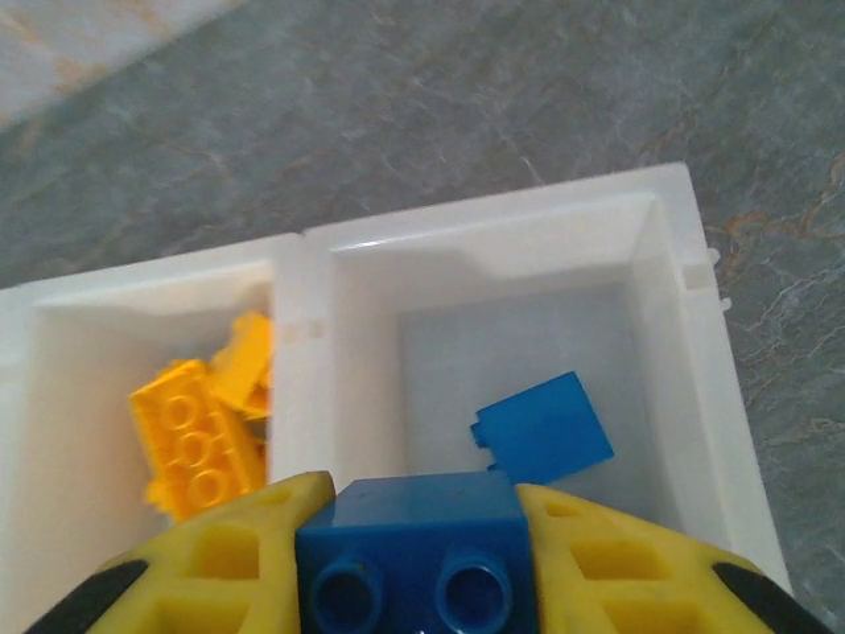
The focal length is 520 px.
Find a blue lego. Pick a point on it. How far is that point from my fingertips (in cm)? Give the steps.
Where the fingertips would meet: at (429, 506), depth ≈ 9.3 cm
Blue lego: at (415, 554), depth ≈ 6.7 cm
Forward = object depth - fingertip depth = 6.7 - 9.3 = -2.6 cm
Right of the fingertips ≈ -0.2 cm
Down from the fingertips ≈ -0.4 cm
Distance = √(forward² + right² + down²) = √((-2.6)² + (-0.2)² + (-0.4)²) = 2.6 cm
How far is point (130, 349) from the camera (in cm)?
22.9
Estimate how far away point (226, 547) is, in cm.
7.0
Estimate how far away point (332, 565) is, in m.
0.066
